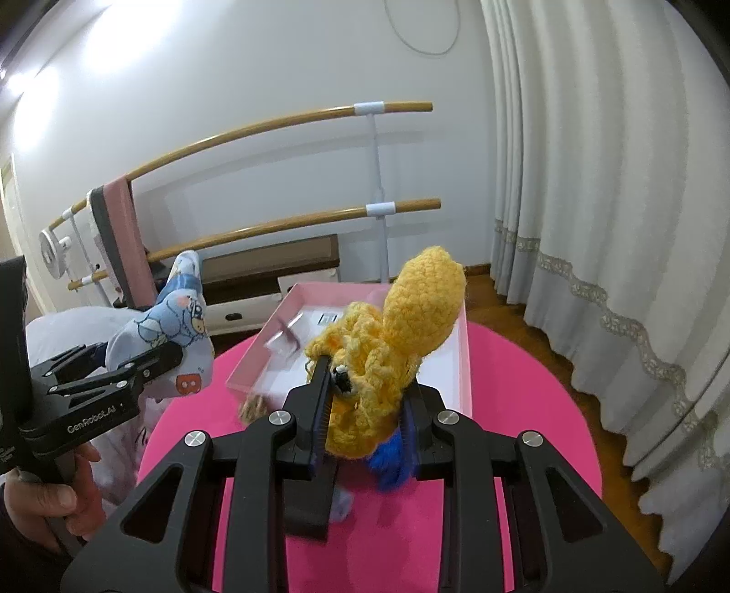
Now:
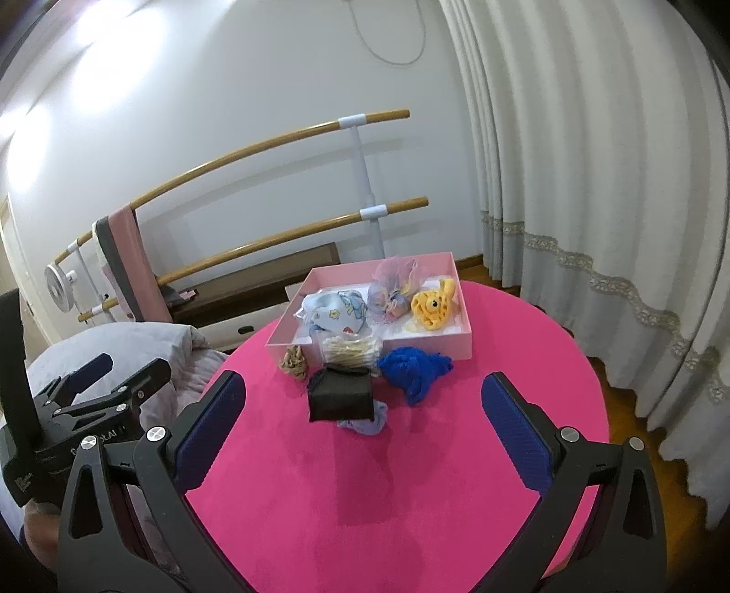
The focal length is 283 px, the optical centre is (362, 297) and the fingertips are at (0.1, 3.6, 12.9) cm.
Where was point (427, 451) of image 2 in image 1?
[394, 548]
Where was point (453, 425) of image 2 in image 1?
[427, 522]
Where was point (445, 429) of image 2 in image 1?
[417, 524]
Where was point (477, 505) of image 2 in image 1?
out of view
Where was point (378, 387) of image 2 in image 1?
[346, 470]
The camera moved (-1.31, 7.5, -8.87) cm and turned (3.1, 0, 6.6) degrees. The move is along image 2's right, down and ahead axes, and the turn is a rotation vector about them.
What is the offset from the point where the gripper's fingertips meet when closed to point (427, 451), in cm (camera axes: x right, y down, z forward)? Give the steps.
Match in image 1: (394, 548)
Lens distortion: too large to triangulate
Depth by eye ≈ 25.6 cm
Right of the camera ≈ 6.8 cm
Down from the camera ≈ 16.0 cm
Offset = (right, down, depth) - fingertips = (6.8, 16.0, 25.6) - (0.1, 3.6, 12.9) = (6.7, 12.4, 12.7) cm
Would closing now pinch that exact spot? no
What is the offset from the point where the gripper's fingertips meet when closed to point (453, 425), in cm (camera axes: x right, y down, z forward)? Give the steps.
Match in image 1: (427, 522)
Lens distortion: too large to triangulate
Depth by eye ≈ 27.5 cm
Right of the camera ≈ 9.9 cm
Down from the camera ≈ 14.0 cm
Offset = (right, down, depth) - fingertips = (9.9, 14.0, 27.5) - (0.1, 3.6, 12.9) = (9.8, 10.4, 14.6) cm
Would closing now pinch that exact spot? no
